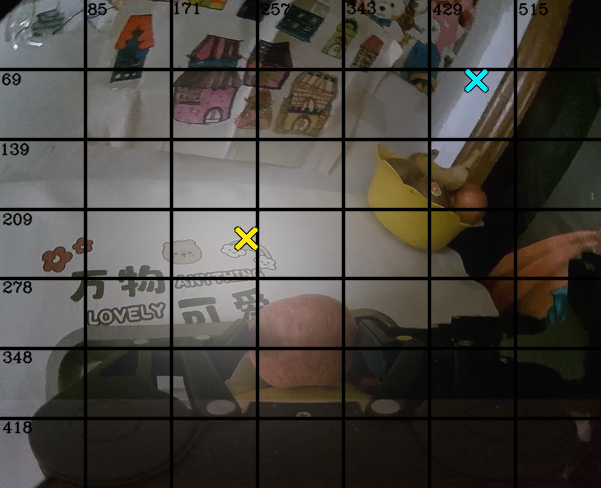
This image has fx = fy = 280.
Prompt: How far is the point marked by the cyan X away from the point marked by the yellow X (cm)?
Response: roughly 55.7 cm

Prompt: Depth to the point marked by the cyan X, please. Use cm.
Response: roughly 41.2 cm

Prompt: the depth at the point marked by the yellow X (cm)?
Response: roughly 30.3 cm

